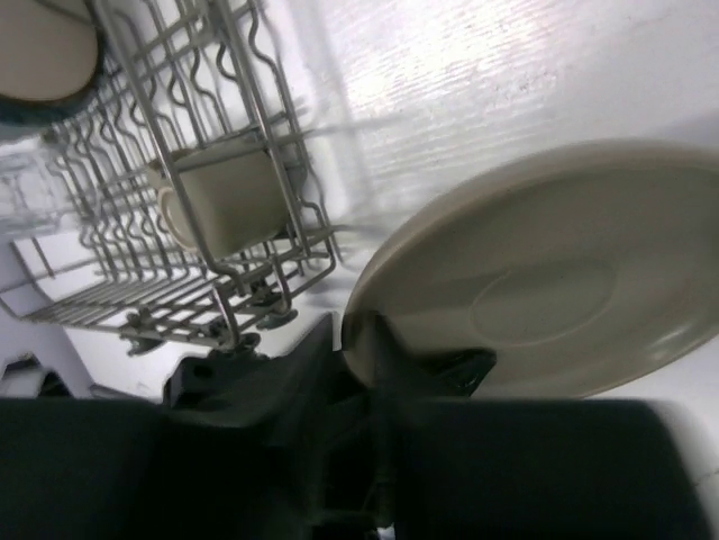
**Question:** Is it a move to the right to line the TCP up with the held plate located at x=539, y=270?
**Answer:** yes

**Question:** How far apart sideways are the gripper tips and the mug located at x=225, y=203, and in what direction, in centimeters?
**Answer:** left: 7.3cm

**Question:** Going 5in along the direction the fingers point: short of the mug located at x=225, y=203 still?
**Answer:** no

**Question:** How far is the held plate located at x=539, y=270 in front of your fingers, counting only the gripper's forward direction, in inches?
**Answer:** 0.5in

